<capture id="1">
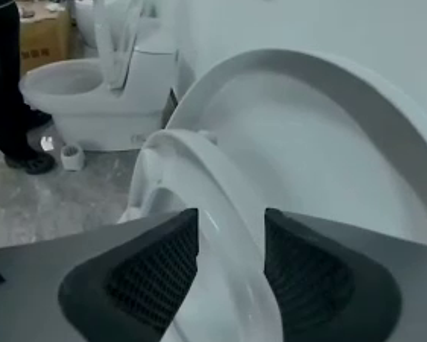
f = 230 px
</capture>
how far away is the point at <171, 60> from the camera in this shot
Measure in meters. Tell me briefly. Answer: 0.831 m from the camera.
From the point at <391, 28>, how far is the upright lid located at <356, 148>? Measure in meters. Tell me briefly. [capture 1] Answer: Approximately 0.262 m.
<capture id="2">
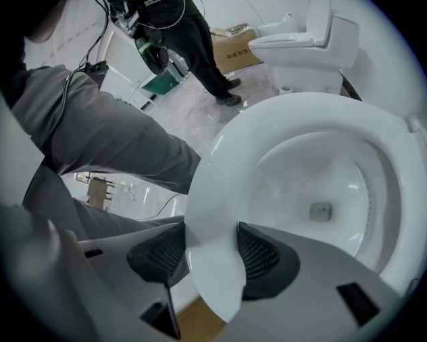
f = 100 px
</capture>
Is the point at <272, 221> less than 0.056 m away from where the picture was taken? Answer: No.
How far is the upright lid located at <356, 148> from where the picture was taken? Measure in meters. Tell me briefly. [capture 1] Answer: Maybe 0.137 m.
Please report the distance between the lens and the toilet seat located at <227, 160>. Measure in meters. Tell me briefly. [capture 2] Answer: Roughly 0.094 m.
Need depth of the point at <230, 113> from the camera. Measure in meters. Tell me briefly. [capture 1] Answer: Depth: 0.237 m.
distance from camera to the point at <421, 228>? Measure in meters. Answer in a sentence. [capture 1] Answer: It's about 0.105 m away.
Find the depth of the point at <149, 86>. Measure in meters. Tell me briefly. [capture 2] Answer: 1.697 m from the camera.
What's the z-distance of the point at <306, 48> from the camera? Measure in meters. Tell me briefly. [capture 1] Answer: Roughly 0.397 m.
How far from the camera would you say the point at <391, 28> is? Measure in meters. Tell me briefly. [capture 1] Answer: Maybe 0.231 m.
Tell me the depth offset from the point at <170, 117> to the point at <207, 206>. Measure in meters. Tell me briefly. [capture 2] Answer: Just about -1.270 m.
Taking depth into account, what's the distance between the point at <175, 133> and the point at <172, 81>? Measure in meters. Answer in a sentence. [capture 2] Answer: It comes to 1.879 m.
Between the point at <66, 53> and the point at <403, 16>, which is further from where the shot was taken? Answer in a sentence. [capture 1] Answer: The farther one is the point at <66, 53>.
